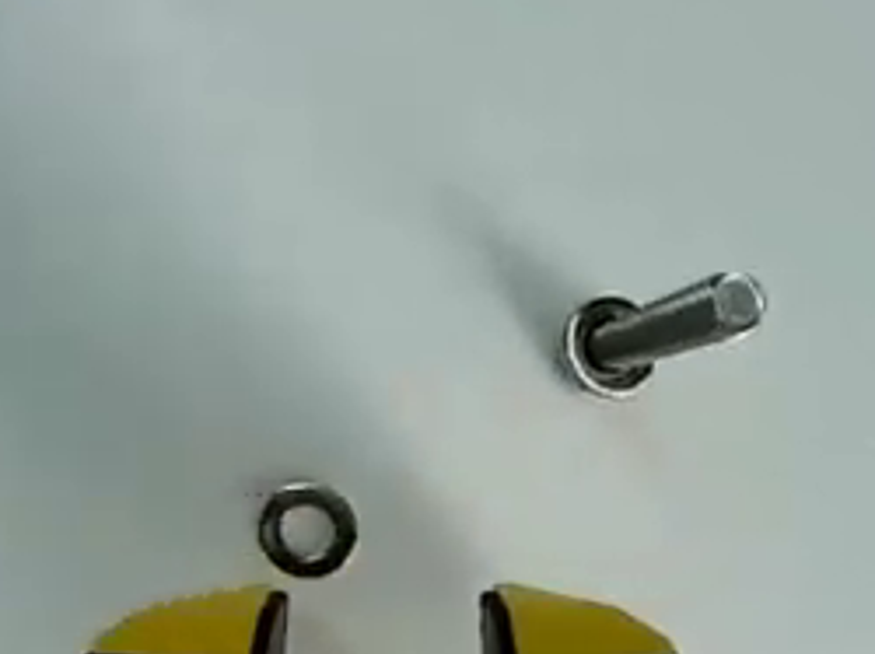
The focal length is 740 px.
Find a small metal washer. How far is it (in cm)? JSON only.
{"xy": [299, 498], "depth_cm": 14.9}
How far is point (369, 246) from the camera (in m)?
0.162
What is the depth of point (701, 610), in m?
0.147
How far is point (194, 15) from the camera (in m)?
0.172
